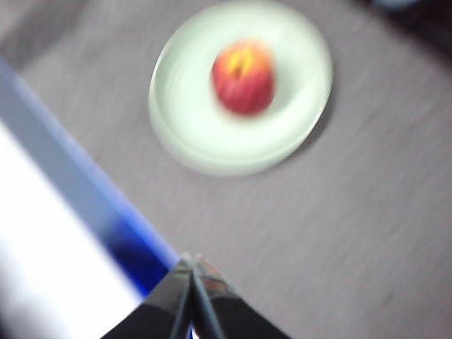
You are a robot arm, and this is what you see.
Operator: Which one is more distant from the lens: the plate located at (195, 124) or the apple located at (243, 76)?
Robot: the plate
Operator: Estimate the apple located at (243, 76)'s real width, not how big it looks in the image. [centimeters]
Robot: 6.2 centimeters
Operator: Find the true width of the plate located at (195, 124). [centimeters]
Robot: 20.1 centimeters
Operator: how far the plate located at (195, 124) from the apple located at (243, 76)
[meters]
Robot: 0.091 meters
